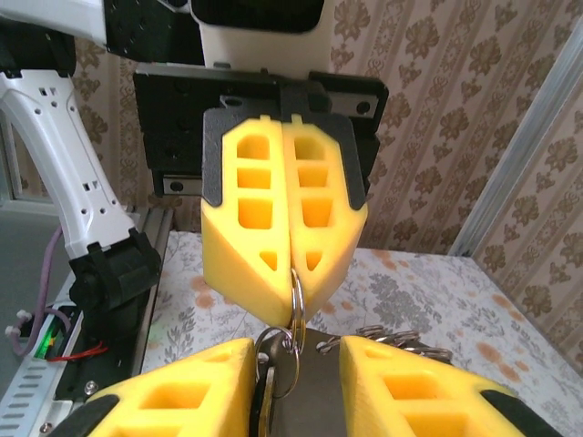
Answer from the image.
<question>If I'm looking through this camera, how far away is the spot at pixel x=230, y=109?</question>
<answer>Depth: 12.1 cm.</answer>
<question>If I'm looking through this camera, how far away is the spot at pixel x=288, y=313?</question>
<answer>Depth: 9.4 cm.</answer>
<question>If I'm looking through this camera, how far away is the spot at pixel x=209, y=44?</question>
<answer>Depth: 13.4 cm.</answer>
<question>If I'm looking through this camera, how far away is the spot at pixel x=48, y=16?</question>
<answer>Depth: 28.4 cm.</answer>
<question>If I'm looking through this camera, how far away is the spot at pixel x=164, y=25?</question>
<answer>Depth: 20.5 cm.</answer>
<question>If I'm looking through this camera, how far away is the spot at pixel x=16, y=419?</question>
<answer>Depth: 36.0 cm.</answer>
